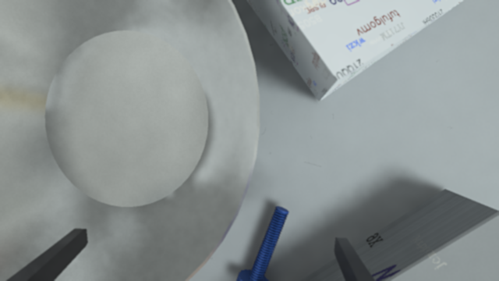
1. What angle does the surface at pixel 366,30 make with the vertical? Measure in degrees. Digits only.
49
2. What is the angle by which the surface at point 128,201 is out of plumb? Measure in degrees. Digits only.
90
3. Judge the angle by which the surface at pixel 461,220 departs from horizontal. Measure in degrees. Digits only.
90
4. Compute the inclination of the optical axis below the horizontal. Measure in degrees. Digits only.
81
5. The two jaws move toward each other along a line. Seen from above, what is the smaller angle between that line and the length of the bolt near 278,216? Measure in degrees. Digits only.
71
